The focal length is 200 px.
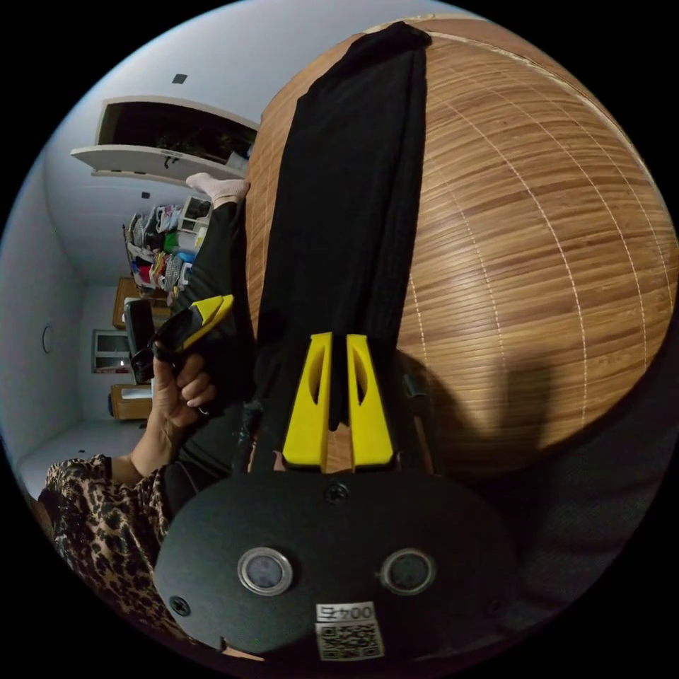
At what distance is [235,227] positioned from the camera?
0.43m

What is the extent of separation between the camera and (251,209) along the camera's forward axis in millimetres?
433

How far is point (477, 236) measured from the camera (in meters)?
0.12

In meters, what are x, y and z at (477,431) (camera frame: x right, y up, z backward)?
(0.106, -0.066, -0.126)

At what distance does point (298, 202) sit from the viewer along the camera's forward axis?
0.25 m

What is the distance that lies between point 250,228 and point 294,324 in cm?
36.9

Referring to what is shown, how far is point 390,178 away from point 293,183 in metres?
0.20

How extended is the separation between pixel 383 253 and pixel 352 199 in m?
0.09

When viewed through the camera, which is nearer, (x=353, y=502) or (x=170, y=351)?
(x=353, y=502)

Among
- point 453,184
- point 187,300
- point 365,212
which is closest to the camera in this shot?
point 453,184

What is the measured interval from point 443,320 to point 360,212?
0.461 ft

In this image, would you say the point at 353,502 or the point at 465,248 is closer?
the point at 353,502

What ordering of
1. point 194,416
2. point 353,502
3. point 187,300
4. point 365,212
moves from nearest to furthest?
1. point 353,502
2. point 365,212
3. point 194,416
4. point 187,300

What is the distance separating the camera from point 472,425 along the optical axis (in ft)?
0.42

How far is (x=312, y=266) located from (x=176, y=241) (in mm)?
2770

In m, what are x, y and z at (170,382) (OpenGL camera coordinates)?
(-0.229, -0.048, -0.201)

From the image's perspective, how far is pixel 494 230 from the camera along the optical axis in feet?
0.37

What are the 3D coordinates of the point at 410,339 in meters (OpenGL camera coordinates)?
(0.059, 0.006, -0.166)

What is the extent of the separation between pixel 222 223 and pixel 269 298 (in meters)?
0.36

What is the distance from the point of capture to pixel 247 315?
38.6cm

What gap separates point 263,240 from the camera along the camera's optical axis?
36.3cm

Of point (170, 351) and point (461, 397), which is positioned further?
point (170, 351)

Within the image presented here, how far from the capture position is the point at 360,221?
0.18 meters
